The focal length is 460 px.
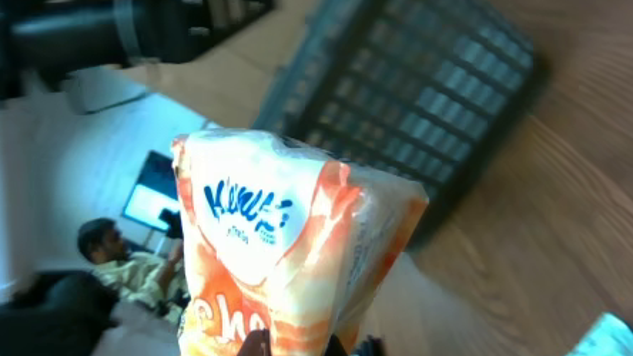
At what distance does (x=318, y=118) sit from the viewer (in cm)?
55.4

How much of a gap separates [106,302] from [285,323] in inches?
16.55

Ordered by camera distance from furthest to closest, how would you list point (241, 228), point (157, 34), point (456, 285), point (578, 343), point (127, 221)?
point (127, 221) > point (456, 285) > point (578, 343) > point (157, 34) > point (241, 228)

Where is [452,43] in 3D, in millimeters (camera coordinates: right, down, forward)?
(159, -158, 549)

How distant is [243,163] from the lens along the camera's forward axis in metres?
0.09

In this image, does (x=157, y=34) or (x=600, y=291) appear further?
(x=600, y=291)

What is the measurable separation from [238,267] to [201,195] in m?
0.02

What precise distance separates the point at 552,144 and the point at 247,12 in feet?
1.27

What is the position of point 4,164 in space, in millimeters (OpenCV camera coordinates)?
(-265, -12, 383)

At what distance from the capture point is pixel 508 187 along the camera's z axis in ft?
1.91

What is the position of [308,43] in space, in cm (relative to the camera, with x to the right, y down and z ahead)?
(-1.4, -22.5, 77.8)

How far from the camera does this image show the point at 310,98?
0.54 metres

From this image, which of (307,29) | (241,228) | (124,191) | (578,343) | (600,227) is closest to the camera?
(241,228)

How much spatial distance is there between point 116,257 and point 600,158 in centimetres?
227.4

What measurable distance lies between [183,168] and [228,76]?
0.82 metres

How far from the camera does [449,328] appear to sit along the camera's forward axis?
21.84 inches

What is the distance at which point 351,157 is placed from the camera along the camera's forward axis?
59.1cm

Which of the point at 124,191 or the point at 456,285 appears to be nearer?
the point at 456,285

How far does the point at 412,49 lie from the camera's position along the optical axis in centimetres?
54.2

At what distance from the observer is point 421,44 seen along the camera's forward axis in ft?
1.78

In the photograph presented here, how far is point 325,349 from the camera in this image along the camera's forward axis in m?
0.08

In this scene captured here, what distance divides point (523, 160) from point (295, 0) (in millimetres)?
490
